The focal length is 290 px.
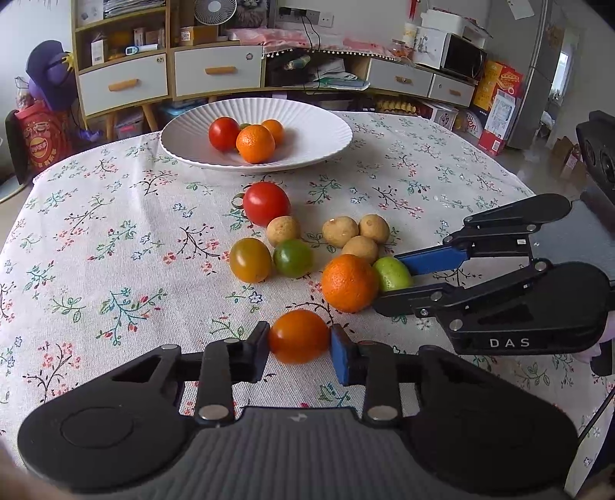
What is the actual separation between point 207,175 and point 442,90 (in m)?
1.724

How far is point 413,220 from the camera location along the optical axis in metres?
0.256

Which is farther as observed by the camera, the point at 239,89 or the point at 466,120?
the point at 466,120

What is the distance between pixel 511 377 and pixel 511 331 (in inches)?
3.83

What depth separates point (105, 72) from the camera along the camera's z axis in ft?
2.260

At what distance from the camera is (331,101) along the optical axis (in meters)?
1.217

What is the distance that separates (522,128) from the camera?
4.703ft

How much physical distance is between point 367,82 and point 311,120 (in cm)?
112.5

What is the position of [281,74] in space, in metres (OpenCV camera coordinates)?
(-0.072, -0.789, 1.011)

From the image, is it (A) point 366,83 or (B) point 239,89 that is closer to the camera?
(B) point 239,89

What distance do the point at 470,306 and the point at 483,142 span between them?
1.993 metres

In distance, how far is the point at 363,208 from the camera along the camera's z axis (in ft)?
0.833

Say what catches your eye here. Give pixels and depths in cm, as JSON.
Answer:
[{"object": "tangerine", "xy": [349, 283], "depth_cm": 16.3}, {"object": "orange tomato", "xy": [298, 337], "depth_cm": 13.5}, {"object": "white plate", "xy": [185, 139], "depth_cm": 27.1}]

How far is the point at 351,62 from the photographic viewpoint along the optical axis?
1.151 m

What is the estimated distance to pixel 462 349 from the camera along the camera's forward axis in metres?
0.114

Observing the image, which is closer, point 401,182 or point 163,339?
point 163,339

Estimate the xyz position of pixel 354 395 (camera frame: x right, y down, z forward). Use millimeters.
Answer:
(31, 72, 143)

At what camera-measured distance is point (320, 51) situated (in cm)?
100.1
